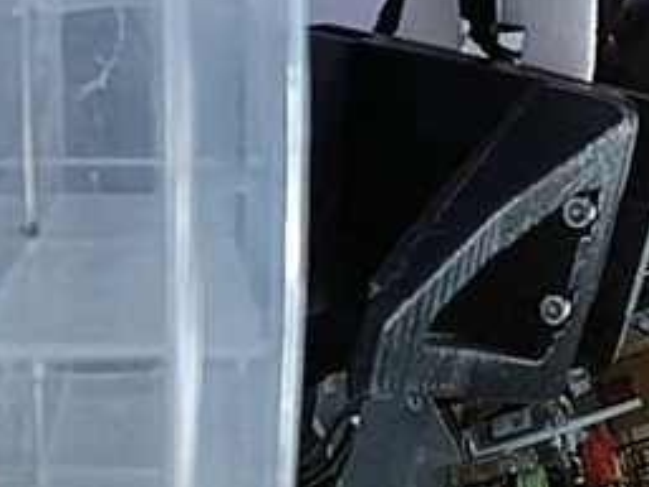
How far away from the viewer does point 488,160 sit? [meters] 0.156 meters
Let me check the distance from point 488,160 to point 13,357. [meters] 0.110 meters
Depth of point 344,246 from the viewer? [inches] 8.3 inches
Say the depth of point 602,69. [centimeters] 26.0 centimeters
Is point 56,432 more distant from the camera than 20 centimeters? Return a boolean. false
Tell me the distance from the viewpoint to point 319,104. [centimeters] 19.1 centimeters
